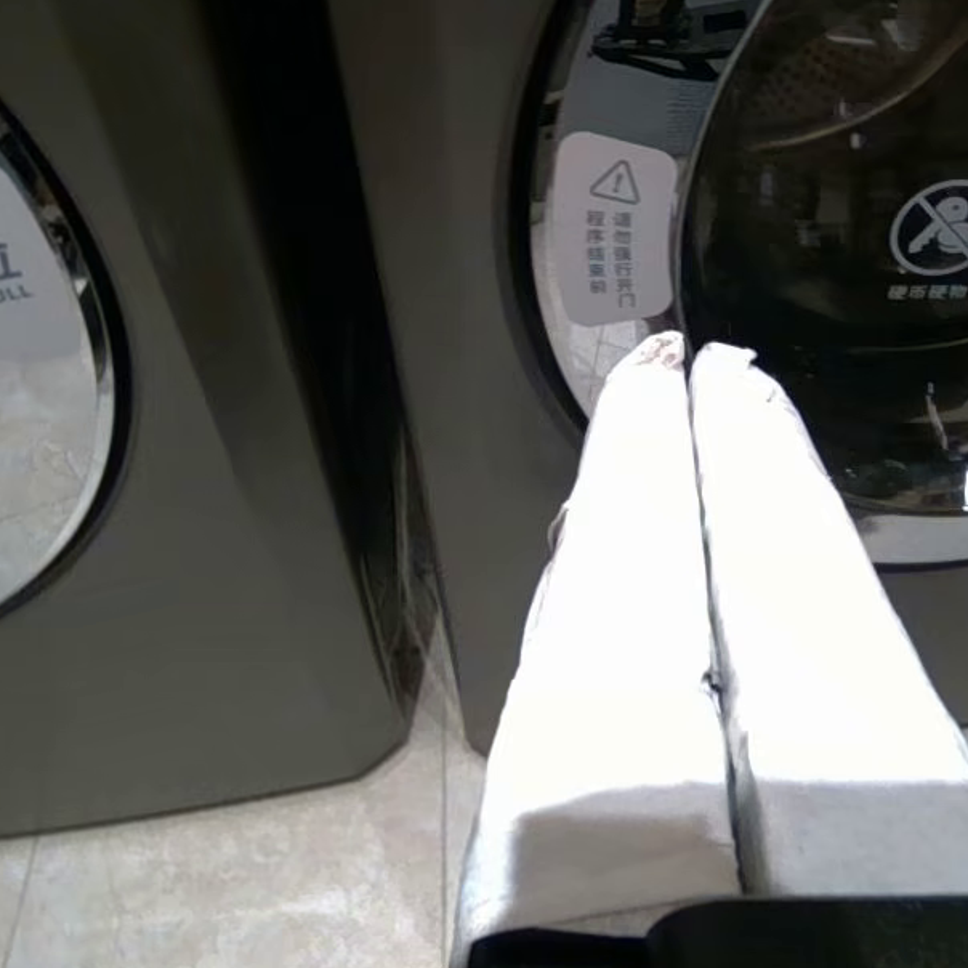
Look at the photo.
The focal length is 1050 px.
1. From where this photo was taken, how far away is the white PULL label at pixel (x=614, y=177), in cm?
The depth is 43.9 centimeters.
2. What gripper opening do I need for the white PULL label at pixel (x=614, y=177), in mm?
About 54 millimeters across.
